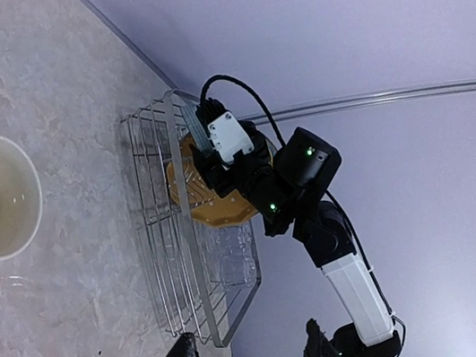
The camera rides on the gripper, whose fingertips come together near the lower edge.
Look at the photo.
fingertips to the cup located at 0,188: 262 mm.
